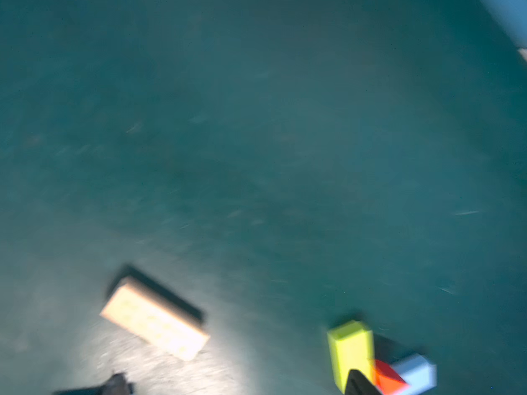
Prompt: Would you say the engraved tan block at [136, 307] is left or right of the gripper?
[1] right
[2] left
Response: 2

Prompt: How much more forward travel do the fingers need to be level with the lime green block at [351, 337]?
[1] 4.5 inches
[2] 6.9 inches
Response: 1

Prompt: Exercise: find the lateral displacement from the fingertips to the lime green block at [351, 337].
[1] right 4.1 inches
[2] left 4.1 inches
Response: 1

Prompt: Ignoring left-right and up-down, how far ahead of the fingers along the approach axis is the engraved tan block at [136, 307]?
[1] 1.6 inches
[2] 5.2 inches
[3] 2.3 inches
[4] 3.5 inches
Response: 4

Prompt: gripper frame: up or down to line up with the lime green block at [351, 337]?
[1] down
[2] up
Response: 1

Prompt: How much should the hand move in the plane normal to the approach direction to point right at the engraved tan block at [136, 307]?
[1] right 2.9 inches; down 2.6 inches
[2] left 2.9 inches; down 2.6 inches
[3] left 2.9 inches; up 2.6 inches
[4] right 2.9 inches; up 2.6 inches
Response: 2

